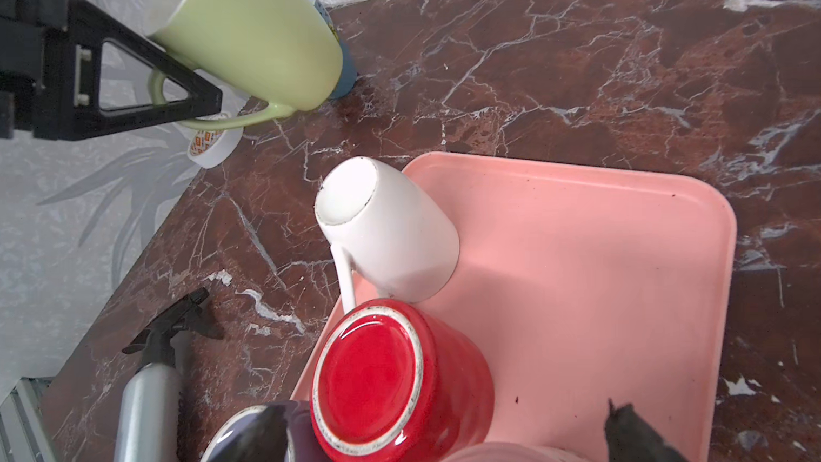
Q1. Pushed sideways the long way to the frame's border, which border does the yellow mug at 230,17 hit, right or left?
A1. Right

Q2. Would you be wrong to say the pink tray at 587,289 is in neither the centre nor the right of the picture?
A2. Yes

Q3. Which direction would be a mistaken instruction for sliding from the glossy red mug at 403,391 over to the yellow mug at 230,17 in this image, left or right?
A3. Right

